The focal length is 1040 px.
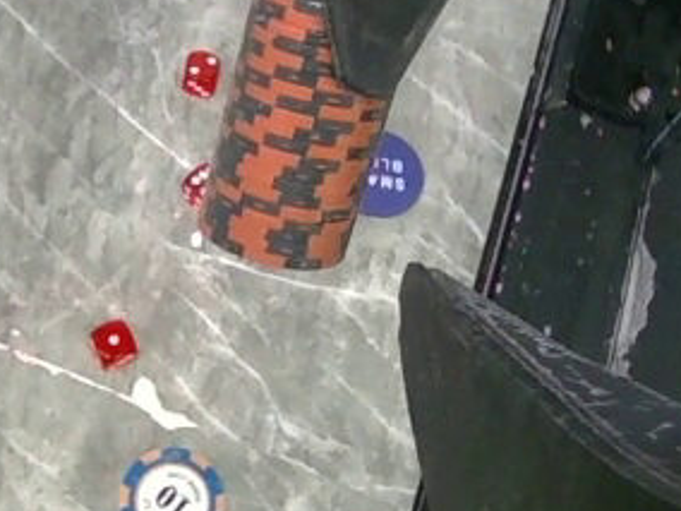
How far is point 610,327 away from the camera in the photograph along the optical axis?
1.749 feet

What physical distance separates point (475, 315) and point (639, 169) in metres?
0.470

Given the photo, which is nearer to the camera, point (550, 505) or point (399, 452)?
point (550, 505)

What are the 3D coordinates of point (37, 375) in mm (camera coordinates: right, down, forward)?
(-137, 54, 458)

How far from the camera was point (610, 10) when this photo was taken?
59.2 cm

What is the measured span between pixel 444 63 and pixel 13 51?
232 mm

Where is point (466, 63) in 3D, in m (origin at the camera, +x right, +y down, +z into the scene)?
(0.067, -0.105, 0.575)

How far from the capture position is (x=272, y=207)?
0.818 feet

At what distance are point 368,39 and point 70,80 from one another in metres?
0.326

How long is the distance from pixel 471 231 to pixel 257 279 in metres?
0.113

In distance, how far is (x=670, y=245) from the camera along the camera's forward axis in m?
0.555

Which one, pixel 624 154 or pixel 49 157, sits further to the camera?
pixel 624 154

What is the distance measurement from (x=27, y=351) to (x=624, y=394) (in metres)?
0.397

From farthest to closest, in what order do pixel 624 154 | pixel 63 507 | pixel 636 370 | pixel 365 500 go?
pixel 624 154
pixel 636 370
pixel 365 500
pixel 63 507

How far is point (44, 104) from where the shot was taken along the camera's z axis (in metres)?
0.508

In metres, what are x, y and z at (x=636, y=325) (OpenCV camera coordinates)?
(0.140, 0.032, 0.534)

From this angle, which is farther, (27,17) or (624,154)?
(624,154)

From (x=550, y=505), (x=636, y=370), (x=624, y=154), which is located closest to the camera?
(x=550, y=505)

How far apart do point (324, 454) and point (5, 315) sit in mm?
158

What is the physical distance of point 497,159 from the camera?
556 millimetres

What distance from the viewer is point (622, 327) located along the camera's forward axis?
53.3 cm

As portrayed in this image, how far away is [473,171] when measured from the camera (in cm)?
55.1

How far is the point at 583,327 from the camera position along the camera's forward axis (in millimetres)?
530
